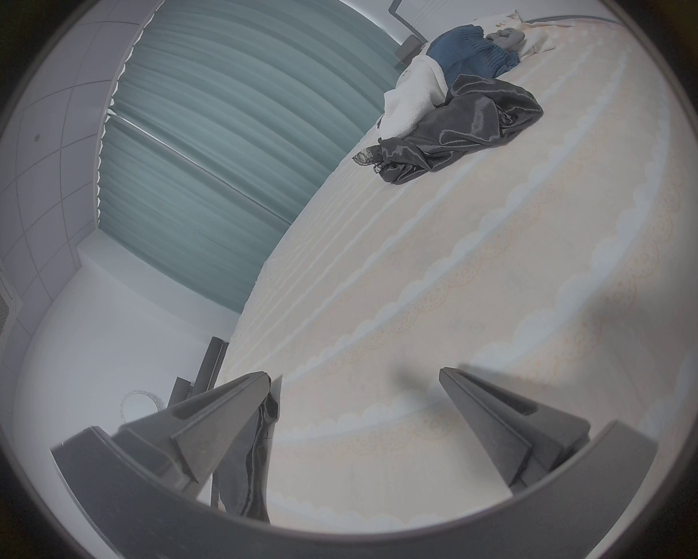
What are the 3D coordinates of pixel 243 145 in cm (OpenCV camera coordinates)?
(-83.1, -106.1, 117.8)

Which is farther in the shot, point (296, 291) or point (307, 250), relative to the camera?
point (307, 250)

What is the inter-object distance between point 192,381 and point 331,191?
252.1 cm

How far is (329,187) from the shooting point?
803 millimetres

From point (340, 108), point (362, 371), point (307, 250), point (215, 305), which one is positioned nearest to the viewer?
point (362, 371)

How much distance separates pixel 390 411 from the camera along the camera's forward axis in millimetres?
108

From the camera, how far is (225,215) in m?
1.543

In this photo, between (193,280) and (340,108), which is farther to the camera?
(193,280)

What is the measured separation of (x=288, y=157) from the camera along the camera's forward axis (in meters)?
1.287

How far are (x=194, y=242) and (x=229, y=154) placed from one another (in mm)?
1055

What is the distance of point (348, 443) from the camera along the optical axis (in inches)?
4.54

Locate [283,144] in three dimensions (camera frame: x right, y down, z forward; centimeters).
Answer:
(-50.0, -104.3, 121.7)

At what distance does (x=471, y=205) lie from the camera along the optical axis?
136mm

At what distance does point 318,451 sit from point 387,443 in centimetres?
7.7

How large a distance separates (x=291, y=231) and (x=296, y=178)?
24.11 inches

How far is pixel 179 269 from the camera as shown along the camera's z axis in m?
1.872

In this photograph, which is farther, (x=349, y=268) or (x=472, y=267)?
(x=349, y=268)

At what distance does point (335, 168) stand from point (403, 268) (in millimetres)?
1502

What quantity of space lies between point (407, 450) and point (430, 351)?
0.063 m

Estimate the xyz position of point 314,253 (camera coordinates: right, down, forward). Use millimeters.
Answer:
(-77, -61, 424)

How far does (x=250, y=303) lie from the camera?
3.249 ft

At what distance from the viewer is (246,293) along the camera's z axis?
220.9 cm

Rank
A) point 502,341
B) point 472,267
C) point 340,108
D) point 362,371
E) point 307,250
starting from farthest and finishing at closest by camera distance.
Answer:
point 340,108 → point 307,250 → point 362,371 → point 472,267 → point 502,341
